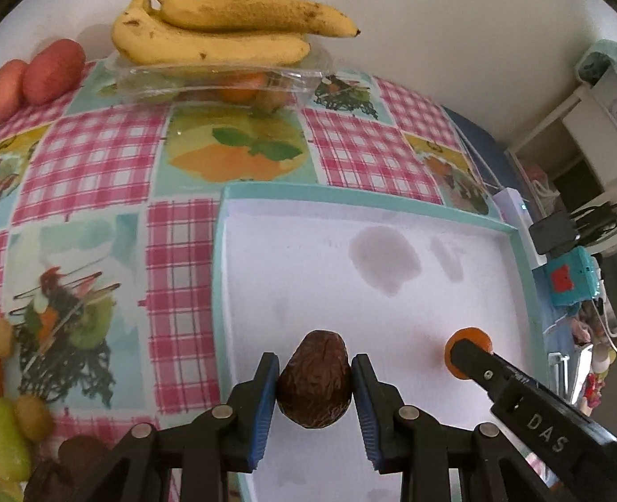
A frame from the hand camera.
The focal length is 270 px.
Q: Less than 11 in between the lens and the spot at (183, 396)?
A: yes
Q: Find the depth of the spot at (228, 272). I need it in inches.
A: approx. 5.8 in
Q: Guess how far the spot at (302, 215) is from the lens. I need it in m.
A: approx. 0.173 m
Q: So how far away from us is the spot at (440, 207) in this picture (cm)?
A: approx. 19.0 cm
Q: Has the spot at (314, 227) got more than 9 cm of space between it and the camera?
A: yes
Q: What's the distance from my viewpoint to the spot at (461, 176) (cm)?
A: approx. 29.0 cm
